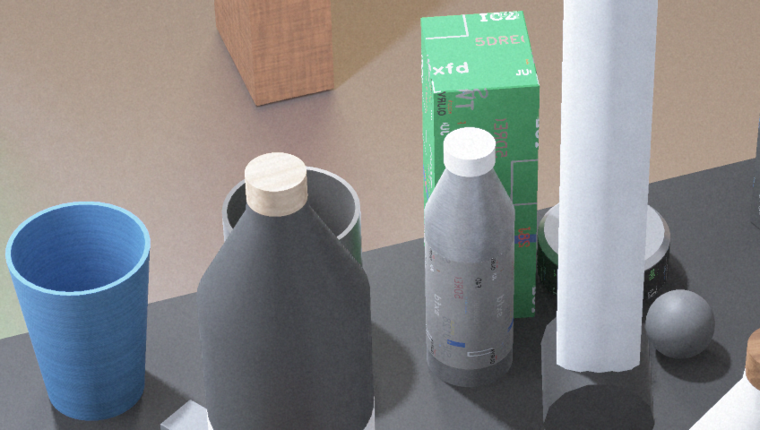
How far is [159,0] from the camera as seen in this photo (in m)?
3.430

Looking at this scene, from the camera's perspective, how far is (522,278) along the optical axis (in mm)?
1572

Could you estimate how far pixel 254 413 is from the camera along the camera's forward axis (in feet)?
4.152

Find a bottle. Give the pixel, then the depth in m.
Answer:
[285,315], 1.231 m

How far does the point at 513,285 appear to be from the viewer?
1.521m

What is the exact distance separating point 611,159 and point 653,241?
1.073 ft

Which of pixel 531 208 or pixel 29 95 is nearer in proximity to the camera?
pixel 531 208

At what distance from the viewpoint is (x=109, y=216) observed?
59.58 inches

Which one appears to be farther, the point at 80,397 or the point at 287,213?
the point at 80,397

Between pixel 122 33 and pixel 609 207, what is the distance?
214.1cm

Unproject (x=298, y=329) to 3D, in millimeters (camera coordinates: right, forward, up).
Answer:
(-40, 1233, -56)

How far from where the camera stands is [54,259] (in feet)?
5.008

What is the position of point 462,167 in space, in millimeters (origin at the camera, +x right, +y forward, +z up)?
(48, 1452, 28)

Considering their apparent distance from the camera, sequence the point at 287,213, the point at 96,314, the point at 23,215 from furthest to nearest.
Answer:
1. the point at 23,215
2. the point at 96,314
3. the point at 287,213

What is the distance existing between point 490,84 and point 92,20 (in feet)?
6.504

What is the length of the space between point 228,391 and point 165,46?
211.5 centimetres

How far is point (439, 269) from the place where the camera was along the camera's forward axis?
4.904ft

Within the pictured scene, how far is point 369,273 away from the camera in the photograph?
1.631m
